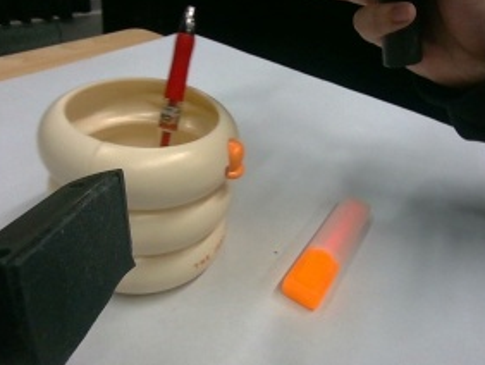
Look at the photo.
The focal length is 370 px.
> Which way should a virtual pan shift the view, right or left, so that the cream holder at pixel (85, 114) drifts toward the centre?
Left.
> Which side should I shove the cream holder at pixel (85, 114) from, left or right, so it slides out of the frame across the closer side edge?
Right.
